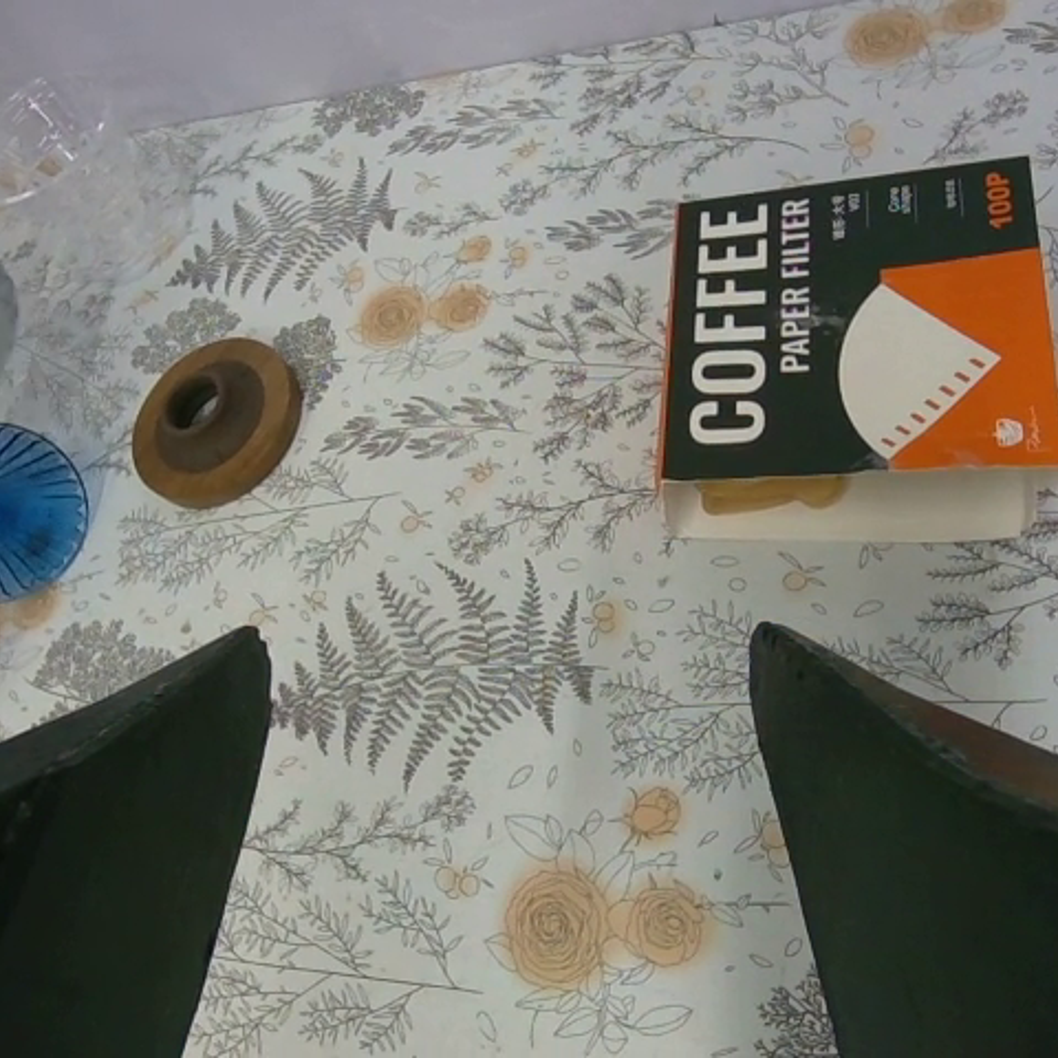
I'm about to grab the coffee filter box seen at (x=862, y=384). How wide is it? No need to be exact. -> 13 cm.
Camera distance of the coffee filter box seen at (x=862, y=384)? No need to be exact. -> 31 cm.
